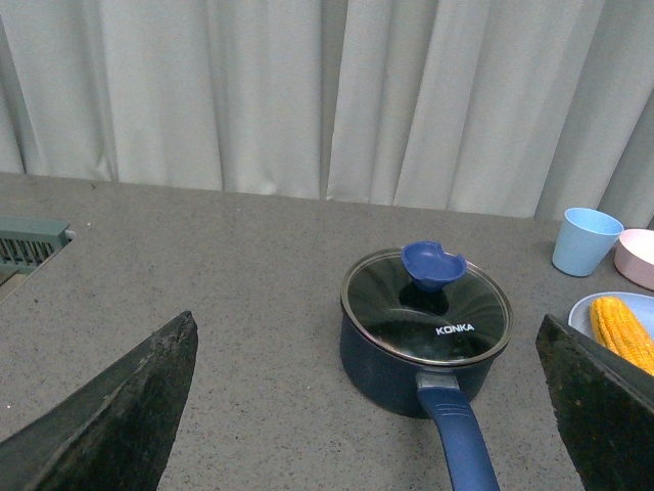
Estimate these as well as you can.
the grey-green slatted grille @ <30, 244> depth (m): 0.629
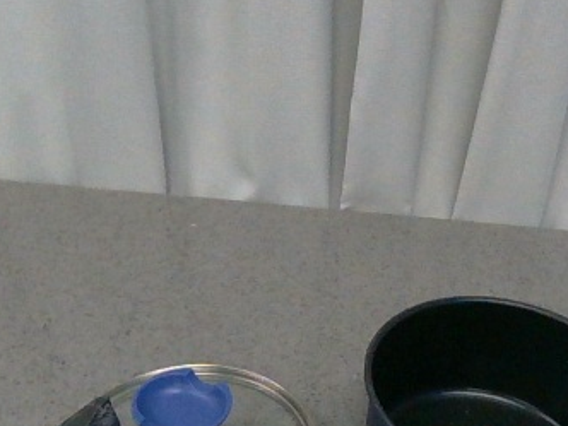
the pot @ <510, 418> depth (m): 0.460
